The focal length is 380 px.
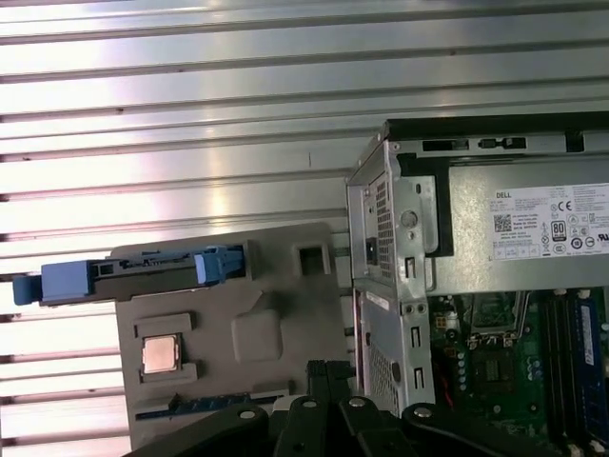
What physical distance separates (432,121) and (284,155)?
19.3 cm

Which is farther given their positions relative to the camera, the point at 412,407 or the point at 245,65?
the point at 245,65

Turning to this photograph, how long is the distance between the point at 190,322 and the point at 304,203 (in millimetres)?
159

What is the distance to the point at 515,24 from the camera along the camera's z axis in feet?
1.29

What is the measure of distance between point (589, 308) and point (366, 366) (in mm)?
215

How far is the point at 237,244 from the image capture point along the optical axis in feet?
1.11

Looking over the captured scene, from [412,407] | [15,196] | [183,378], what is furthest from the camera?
[15,196]

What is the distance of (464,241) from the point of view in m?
0.22

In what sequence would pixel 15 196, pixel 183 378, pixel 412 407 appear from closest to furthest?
pixel 412 407
pixel 183 378
pixel 15 196

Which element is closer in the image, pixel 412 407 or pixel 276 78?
pixel 412 407

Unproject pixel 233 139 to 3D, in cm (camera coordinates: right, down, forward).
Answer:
(-7.0, -9.5, 38.2)

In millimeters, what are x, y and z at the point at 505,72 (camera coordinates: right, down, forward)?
(213, -168, 391)

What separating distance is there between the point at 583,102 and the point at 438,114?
0.16m

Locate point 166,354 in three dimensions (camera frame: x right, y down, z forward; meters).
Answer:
(-0.128, 0.115, 0.354)

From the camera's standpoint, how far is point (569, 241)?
0.22 metres

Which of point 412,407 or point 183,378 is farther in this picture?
point 183,378

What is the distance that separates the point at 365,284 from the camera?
0.32 metres

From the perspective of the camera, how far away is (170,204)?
0.38 meters

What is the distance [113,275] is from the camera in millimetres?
219

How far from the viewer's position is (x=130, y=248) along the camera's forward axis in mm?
372

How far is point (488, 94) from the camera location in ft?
1.28

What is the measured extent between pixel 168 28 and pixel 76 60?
3.93 inches

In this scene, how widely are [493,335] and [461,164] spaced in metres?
0.21
